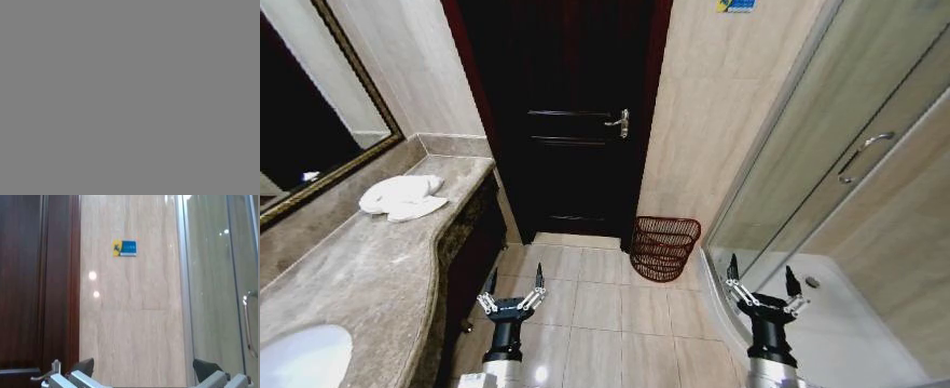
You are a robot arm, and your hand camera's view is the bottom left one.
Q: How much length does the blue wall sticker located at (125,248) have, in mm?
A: 115
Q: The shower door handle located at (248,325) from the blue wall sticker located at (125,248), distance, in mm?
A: 625
